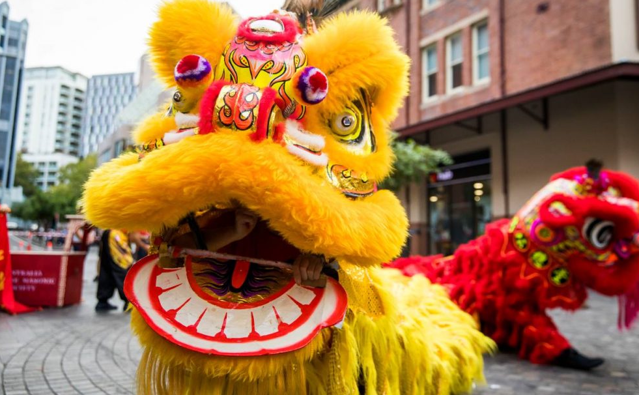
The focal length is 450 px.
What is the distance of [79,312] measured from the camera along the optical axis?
5.80m

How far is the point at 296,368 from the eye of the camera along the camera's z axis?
4.84ft

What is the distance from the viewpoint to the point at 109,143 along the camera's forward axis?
28.1 m

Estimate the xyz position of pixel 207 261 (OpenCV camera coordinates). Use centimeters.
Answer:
(-41, 23, 164)

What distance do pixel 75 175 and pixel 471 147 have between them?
36.0 meters

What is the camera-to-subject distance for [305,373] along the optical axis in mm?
1520

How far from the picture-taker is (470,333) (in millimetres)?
2680

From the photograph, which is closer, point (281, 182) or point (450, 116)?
point (281, 182)

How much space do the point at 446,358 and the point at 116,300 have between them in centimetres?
617

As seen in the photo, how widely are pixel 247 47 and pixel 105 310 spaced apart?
215 inches

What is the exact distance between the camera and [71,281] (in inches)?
247

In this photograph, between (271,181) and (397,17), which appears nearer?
(271,181)

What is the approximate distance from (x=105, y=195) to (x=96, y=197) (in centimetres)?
6

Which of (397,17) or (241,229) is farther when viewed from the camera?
(397,17)

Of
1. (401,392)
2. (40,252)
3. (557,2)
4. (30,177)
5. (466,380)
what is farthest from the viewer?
(30,177)

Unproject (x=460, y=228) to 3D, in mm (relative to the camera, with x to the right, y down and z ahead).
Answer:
(3908, 854, 12390)

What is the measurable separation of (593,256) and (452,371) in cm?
193

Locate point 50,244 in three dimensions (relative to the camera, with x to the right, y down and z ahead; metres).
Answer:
(-4.44, 0.77, 7.43)

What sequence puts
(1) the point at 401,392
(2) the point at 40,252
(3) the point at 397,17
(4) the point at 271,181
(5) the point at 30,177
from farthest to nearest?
(5) the point at 30,177 → (3) the point at 397,17 → (2) the point at 40,252 → (1) the point at 401,392 → (4) the point at 271,181

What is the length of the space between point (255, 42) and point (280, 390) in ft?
3.96

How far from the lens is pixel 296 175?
129cm

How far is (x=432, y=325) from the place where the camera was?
2.56m

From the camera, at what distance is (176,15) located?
5.75 feet
